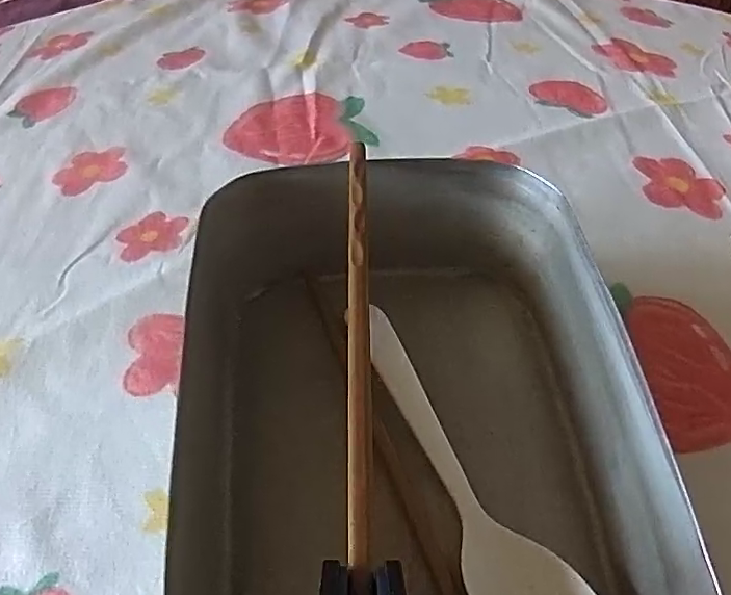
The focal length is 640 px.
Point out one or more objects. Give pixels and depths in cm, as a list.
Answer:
- dark brown chopstick [356,360]: 16.1 cm
- metal tray [655,447]: 14.7 cm
- white spoon [506,544]: 16.9 cm

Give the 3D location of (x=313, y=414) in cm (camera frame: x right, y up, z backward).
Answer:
(-1.7, -3.9, -21.2)

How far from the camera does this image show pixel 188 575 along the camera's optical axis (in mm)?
132

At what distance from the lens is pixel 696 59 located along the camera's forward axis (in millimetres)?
459

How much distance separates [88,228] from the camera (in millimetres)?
291

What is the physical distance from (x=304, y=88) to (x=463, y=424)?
253 millimetres

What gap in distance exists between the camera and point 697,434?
0.683 feet

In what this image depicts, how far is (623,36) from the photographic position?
474 millimetres

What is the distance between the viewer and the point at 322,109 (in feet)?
1.187

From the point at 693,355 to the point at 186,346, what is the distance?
193 millimetres

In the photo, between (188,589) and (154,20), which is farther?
(154,20)

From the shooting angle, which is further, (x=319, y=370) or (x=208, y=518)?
(x=319, y=370)

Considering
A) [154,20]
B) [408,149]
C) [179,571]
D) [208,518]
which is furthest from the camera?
[154,20]

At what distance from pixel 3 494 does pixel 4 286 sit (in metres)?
0.113

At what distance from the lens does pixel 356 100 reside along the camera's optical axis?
1.212 ft

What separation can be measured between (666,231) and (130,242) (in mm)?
253

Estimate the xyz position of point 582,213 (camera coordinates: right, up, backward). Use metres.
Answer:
(0.103, 0.043, -0.294)

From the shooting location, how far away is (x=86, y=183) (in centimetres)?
31.9
